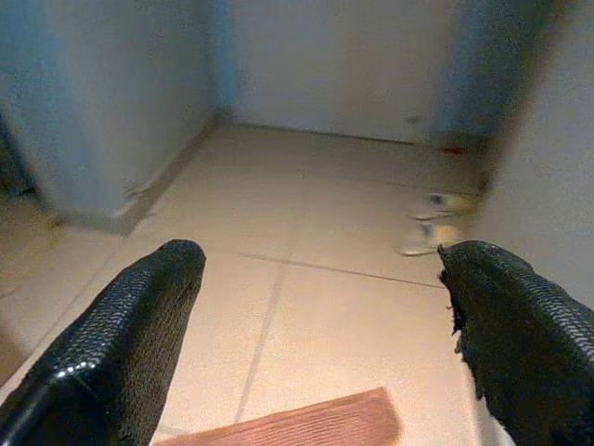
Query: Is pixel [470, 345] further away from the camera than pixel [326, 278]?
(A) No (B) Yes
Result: A
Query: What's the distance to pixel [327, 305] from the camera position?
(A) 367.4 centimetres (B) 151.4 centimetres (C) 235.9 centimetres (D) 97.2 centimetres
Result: D
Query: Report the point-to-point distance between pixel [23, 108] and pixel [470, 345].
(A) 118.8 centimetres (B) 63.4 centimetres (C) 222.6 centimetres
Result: A
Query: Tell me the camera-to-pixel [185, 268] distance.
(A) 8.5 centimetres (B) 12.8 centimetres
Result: A
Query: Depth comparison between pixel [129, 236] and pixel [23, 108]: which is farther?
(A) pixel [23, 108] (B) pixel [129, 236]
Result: B
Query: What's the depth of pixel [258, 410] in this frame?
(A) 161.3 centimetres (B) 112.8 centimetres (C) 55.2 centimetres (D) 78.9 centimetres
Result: D
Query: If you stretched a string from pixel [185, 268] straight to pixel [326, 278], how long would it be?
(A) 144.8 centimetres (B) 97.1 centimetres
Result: B
